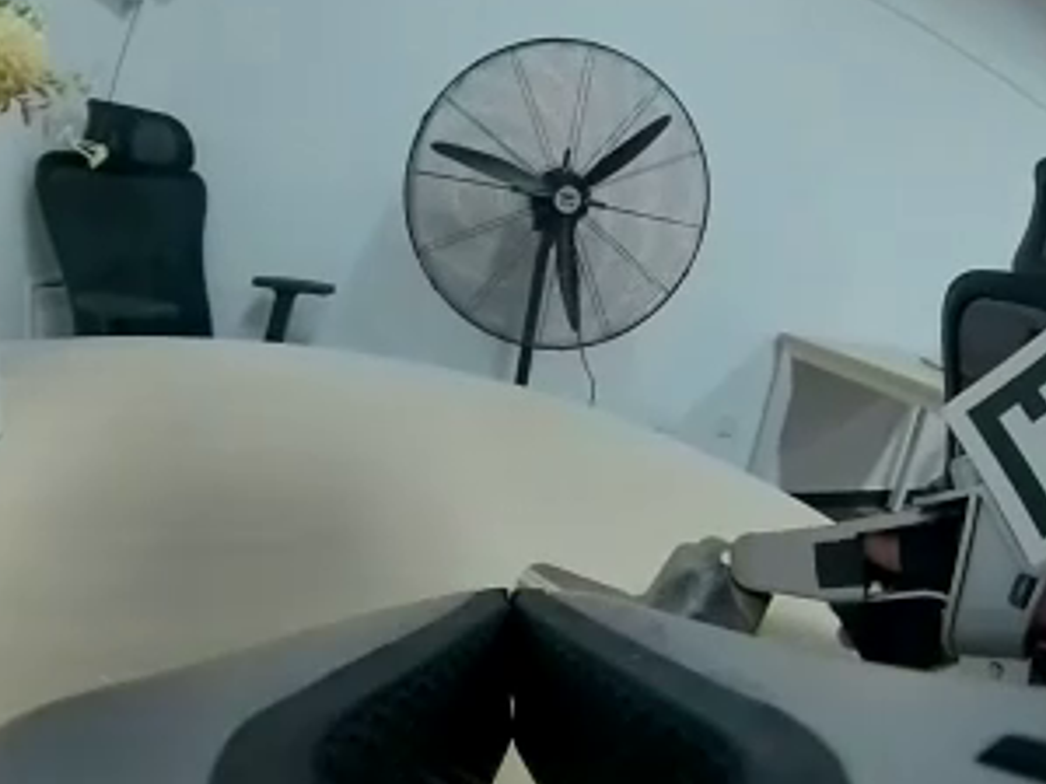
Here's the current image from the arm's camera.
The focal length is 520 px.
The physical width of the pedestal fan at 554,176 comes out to 0.80 m.
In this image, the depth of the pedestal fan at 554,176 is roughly 1.32 m.
